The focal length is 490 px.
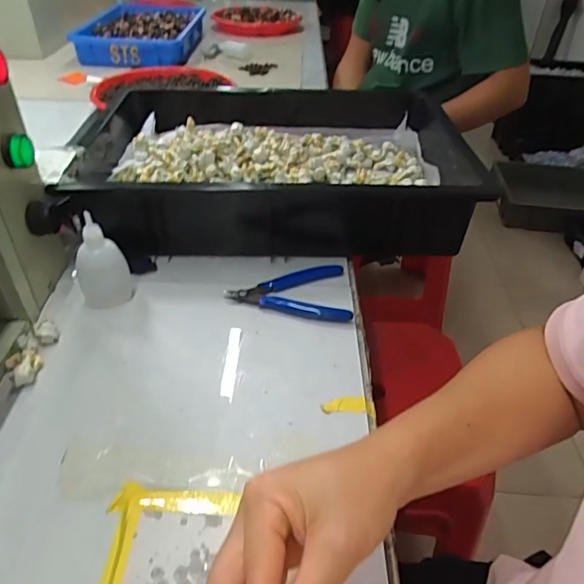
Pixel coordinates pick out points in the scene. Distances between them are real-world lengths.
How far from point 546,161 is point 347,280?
2.396m

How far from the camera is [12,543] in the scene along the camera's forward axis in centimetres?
29.7

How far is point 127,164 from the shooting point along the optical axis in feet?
1.989

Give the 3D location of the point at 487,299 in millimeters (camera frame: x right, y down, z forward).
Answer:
(680, 27, 1696)

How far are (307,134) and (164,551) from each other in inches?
22.94

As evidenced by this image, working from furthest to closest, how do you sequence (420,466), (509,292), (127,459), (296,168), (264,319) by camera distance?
(509,292) > (296,168) > (264,319) > (127,459) > (420,466)

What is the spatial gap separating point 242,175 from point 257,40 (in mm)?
885

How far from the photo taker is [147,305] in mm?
479

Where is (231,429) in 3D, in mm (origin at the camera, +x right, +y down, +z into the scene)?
(-45, 104, 368)

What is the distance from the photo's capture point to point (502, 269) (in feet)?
5.693

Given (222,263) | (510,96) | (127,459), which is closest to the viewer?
(127,459)

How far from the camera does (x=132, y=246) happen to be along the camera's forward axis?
0.531 meters

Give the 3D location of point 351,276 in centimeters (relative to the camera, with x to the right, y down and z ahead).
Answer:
(6.4, -1.7, 52.7)

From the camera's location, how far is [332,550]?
0.216 metres

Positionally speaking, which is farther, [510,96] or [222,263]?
[510,96]

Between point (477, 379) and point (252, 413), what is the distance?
16.9 centimetres

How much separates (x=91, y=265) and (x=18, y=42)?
3.006ft

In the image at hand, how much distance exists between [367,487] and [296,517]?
0.039 metres

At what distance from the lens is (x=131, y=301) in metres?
0.483

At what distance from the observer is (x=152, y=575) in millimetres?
286

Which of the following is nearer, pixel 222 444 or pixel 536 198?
pixel 222 444

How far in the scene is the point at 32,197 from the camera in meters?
0.456

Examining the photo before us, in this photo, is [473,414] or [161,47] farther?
[161,47]
